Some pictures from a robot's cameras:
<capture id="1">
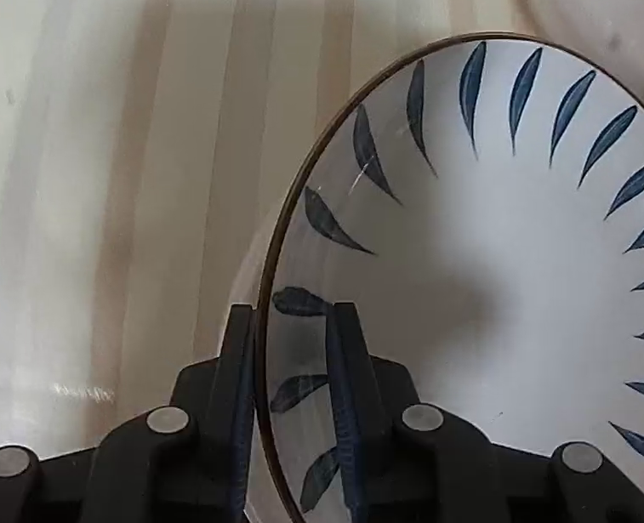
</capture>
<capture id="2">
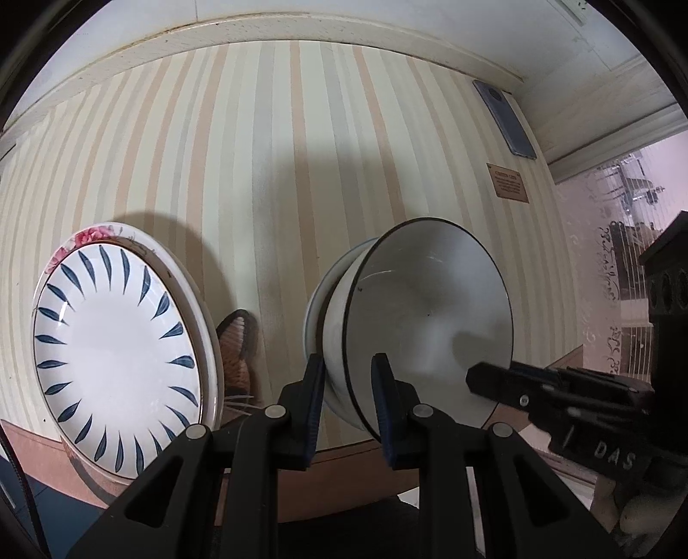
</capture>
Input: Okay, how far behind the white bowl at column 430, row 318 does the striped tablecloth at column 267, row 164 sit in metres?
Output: about 0.05m
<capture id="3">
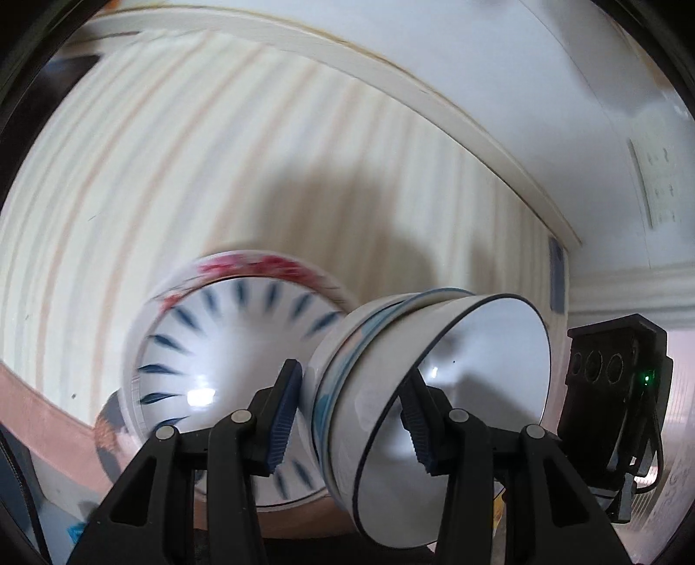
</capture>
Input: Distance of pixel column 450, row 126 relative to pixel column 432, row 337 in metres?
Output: about 0.38m
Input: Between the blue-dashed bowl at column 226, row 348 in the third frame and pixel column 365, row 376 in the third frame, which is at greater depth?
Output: the blue-dashed bowl at column 226, row 348 in the third frame
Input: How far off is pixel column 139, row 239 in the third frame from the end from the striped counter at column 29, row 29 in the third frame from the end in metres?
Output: about 0.11m
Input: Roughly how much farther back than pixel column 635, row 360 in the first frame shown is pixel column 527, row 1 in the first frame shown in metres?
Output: about 0.09m
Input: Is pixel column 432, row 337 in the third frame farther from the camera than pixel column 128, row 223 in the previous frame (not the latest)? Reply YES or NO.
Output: NO
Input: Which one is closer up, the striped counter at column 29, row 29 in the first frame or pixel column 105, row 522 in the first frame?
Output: pixel column 105, row 522 in the first frame
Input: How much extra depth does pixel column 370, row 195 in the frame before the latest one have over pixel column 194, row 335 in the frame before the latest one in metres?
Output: about 0.08m
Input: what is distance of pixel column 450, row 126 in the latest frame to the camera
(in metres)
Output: about 0.32m
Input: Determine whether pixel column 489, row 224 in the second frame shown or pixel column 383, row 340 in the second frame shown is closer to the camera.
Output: pixel column 383, row 340 in the second frame shown
